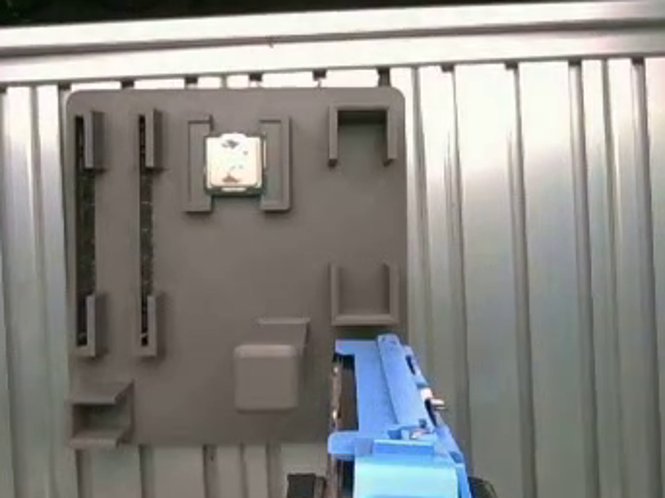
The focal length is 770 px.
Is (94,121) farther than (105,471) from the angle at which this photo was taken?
No

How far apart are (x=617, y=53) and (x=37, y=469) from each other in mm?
447

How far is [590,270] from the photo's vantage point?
478 millimetres

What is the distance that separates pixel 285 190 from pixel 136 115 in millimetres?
99

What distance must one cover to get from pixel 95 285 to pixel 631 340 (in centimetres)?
33.2

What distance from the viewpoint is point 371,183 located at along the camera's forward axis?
0.470m

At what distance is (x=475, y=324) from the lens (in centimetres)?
48.0

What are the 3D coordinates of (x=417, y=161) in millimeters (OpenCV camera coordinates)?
(53, -55, 476)

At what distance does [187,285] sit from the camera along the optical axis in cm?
47.0

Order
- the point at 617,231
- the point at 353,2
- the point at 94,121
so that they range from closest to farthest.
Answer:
the point at 94,121, the point at 617,231, the point at 353,2

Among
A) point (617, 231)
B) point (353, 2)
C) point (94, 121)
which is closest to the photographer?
point (94, 121)

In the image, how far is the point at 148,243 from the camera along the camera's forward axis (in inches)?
18.30

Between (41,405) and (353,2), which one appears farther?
(353,2)

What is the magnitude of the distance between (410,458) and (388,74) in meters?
0.373

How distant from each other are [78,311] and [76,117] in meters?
0.113

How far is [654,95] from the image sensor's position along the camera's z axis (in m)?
0.473

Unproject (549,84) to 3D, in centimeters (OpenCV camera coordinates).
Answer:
(13.6, -10.3, 47.3)

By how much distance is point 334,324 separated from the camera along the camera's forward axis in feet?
1.434

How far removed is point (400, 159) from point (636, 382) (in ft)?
0.671

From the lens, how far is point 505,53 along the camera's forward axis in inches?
18.55

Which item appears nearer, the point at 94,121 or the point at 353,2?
the point at 94,121

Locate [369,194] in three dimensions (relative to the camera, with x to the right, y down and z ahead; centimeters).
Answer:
(2.3, -3.4, 47.0)

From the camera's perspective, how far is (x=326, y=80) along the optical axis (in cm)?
47.3
